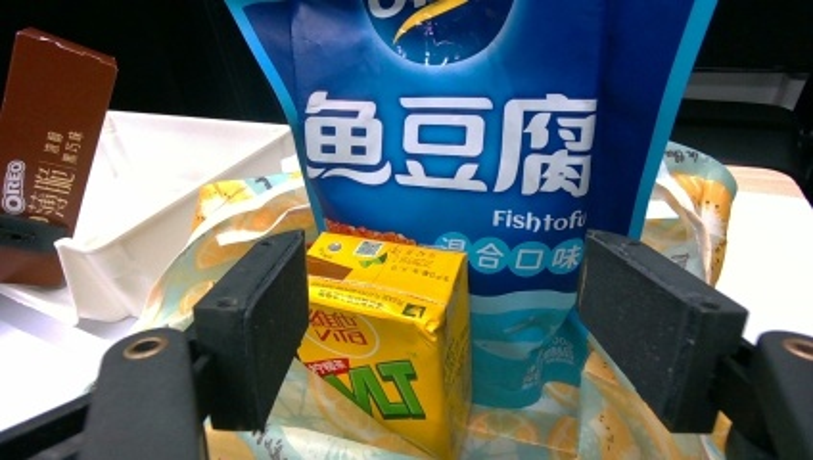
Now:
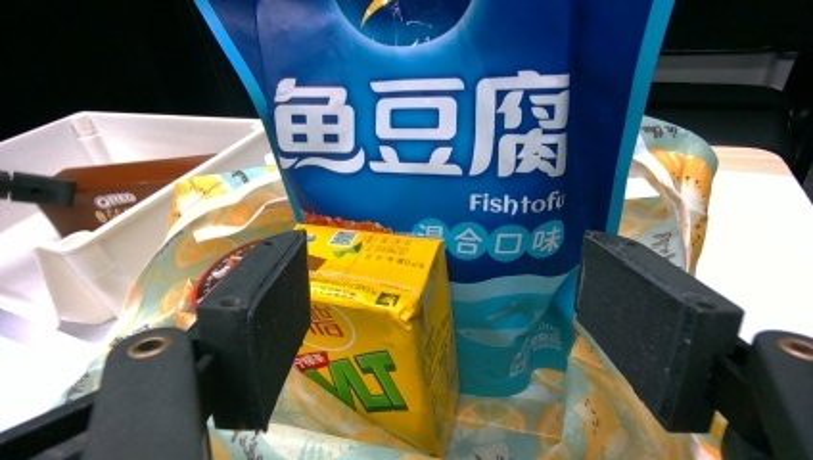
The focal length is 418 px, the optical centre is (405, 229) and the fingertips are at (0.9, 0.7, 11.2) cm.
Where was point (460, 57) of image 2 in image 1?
[490, 77]
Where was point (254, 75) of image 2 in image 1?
[286, 87]
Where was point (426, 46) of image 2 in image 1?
[456, 66]
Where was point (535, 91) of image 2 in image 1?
[563, 113]
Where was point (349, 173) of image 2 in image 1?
[376, 185]
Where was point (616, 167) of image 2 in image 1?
[638, 189]
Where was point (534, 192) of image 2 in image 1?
[556, 211]
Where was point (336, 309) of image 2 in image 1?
[362, 318]
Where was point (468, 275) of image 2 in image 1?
[488, 288]
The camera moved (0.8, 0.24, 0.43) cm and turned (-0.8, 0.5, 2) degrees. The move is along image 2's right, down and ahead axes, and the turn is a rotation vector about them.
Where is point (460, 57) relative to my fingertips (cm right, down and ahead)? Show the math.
Same point in image 1: (490, 77)
Lens distortion: small
Without the rotation = (490, 77) rotated by (0.8, -0.5, -2) degrees = (481, 68)
Disparity in x = 481 - 460 = 21 px
Pixels from centre = 481 - 405 = 76 px
Depth = (focal length · move right - pixels from centre · move ahead) / disparity = (418 · 0.8 - 76 · 0.43) / 21 = (334.4 - 32.68) / 21 = 301.72 / 21 = 14.4 cm
Right of the camera = (x - centre x) · depth / focal length = (460 - 405) · 14.4 / 418 = 1.9 cm
Down from the camera = (y - centre y) · depth / focal length = (57 - 229) · 14.4 / 418 = -5.9 cm
Offset = (right, down, depth) - fingertips = (1.9, -5.9, 14.4) - (0.9, 0.7, 11.2) = (1.0, -6.6, 3.2) cm
Between the fingers? no
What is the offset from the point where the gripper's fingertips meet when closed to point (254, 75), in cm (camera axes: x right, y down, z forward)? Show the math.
Same point in image 1: (286, 87)
Lens distortion: small
Without the rotation = (286, 87) rotated by (0.8, -0.5, -2) degrees = (276, 84)
Disparity in x = 276 - 254 = 22 px
Pixels from centre = 276 - 405 = -129 px
Depth = (focal length · move right - pixels from centre · move ahead) / disparity = (418 · 0.8 - (-129) · 0.43) / 22 = (334.4 - (-55.47)) / 22 = 389.87 / 22 = 17.7 cm
Right of the camera = (x - centre x) · depth / focal length = (254 - 405) · 17.7 / 418 = -6.4 cm
Down from the camera = (y - centre y) · depth / focal length = (75 - 229) · 17.7 / 418 = -6.5 cm
Offset = (right, down, depth) - fingertips = (-6.4, -6.5, 17.7) - (0.9, 0.7, 11.2) = (-7.3, -7.2, 6.5) cm
Between the fingers? no
